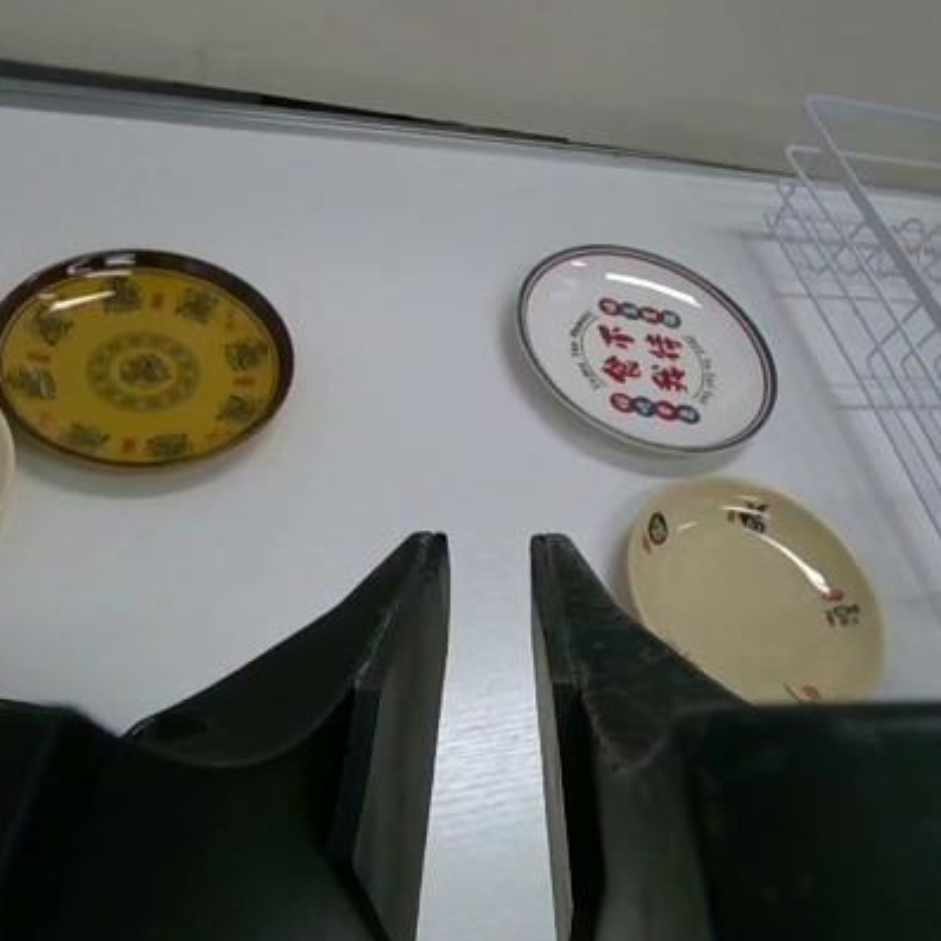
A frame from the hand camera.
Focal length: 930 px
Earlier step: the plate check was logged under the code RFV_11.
Question: Do you need to move left to be aligned with the yellow patterned plate at (136, 359)?
Answer: Yes.

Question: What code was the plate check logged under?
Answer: RFV_11

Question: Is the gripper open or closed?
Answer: The gripper is open, with a gap between its two jaws.

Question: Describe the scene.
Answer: Several round plates with printed designs are spread out on a white surface, and a white wire rack stands at the right. One plate is amber with a dark rim, one is white with red characters, and one is plain cream with a few small markings. Two black gripper jaws reach in from the bottom.

Question: Given the gripper's current pointing direction, how far ahead of the fingertips is the yellow patterned plate at (136, 359), in centimetres?
Answer: ~25.4 cm.

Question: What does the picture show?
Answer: It shows a black gripper over a white table with decorated plates and a white wire rack.

Question: Along the direction of approach, how far does the small cream plate at (752, 589) lie ahead of the tips, in centimetres?
Answer: ~17.7 cm.

Question: How far is the small cream plate at (752, 589) displaced sideways from the gripper fingers, in centimetres?
Answer: 13.2 cm right.

